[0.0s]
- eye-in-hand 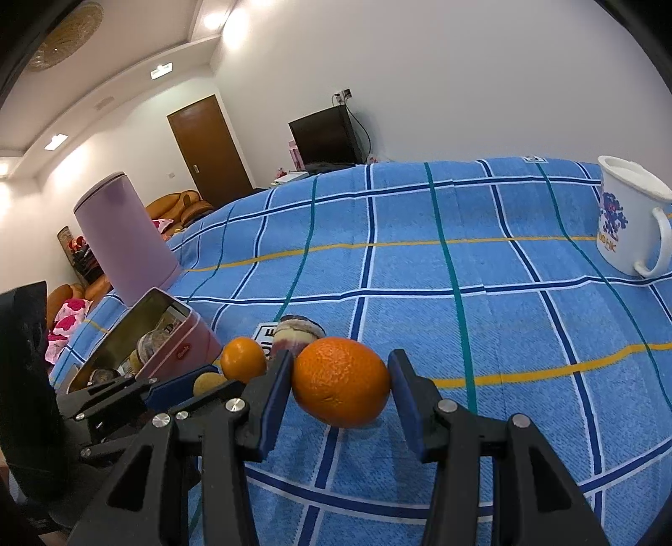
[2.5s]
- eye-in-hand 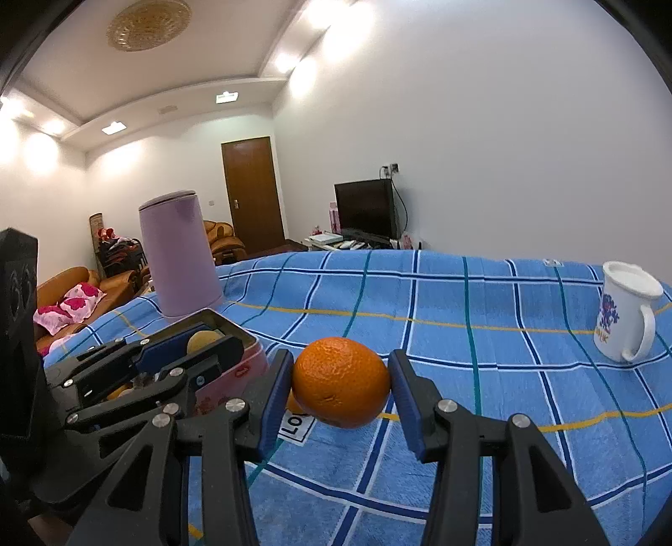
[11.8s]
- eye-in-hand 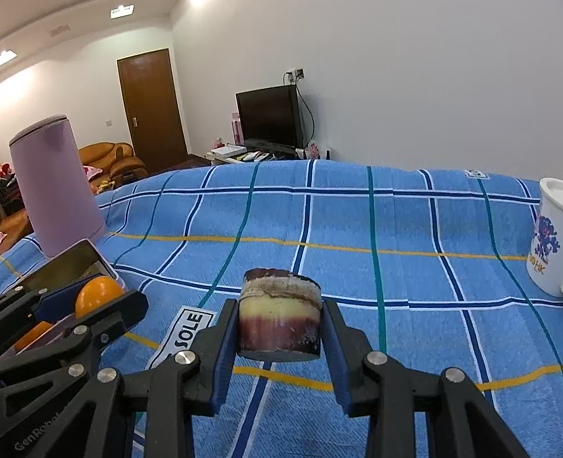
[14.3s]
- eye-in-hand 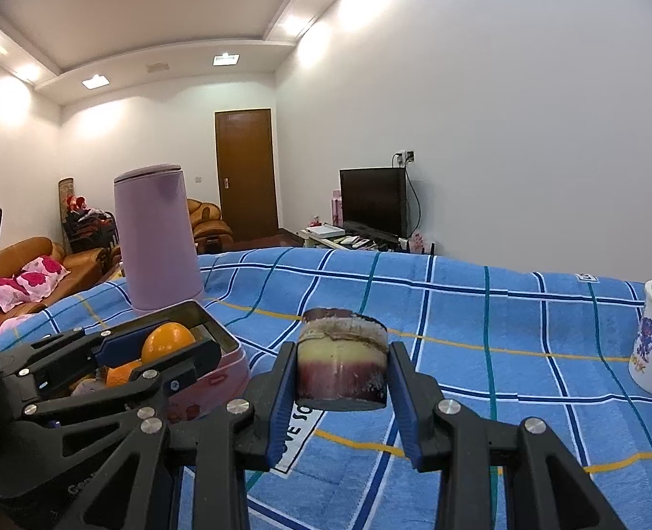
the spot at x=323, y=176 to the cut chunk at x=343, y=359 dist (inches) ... 119
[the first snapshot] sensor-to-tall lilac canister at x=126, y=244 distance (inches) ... 12
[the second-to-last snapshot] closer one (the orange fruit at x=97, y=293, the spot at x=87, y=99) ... orange fruit at x=97, y=293
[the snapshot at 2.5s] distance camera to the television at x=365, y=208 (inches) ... 77
